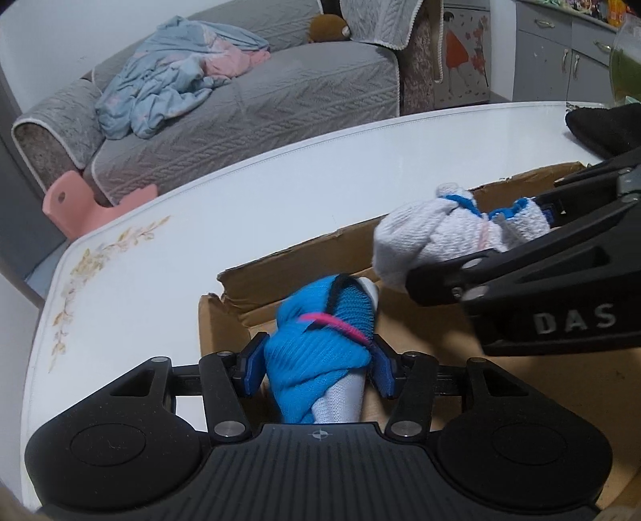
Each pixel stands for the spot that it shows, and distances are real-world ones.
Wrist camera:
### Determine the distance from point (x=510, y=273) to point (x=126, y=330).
10.8 in

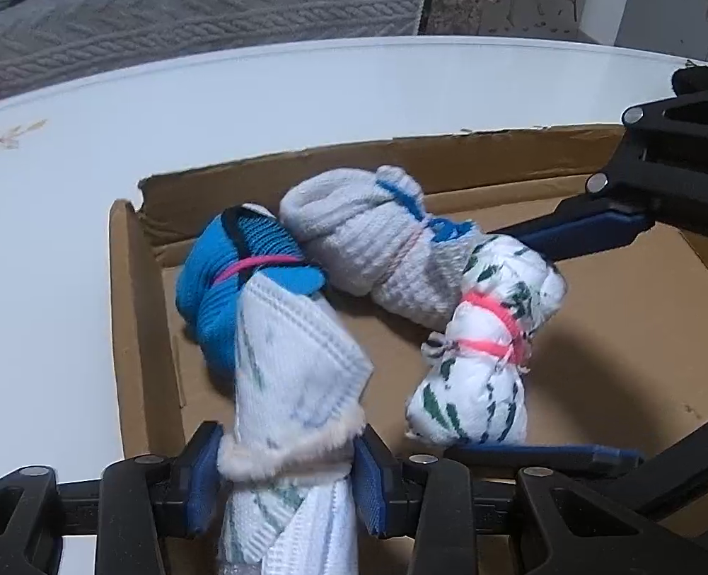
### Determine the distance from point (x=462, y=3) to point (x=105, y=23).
31.9 in

